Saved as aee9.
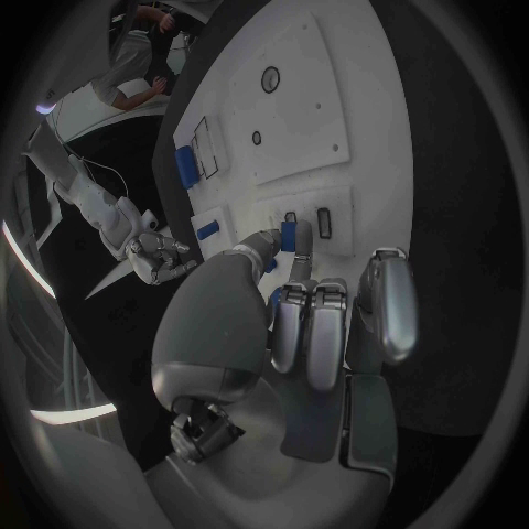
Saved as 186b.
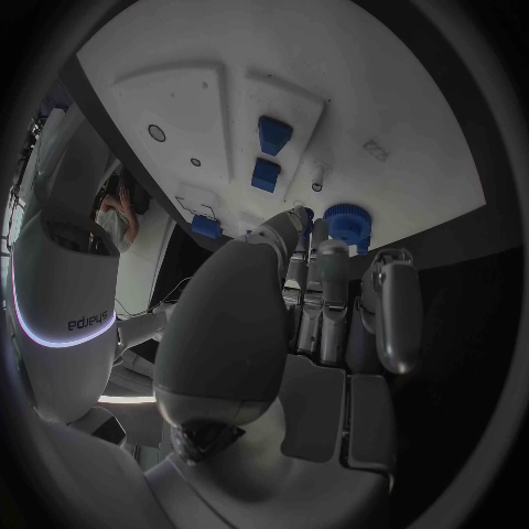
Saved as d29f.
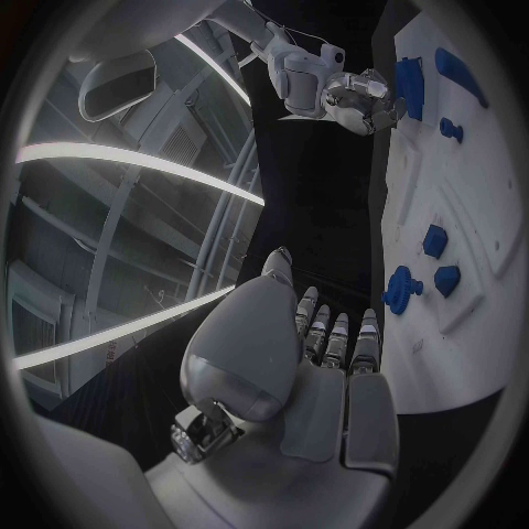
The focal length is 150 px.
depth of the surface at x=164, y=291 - 200cm
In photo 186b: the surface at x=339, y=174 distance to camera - 11cm
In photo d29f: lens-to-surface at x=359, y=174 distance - 107cm
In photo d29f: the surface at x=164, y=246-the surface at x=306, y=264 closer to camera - The surface at x=306, y=264
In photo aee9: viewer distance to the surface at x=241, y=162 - 16cm
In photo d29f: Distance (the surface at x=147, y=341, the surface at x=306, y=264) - 136cm
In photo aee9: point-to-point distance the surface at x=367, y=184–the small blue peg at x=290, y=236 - 7cm
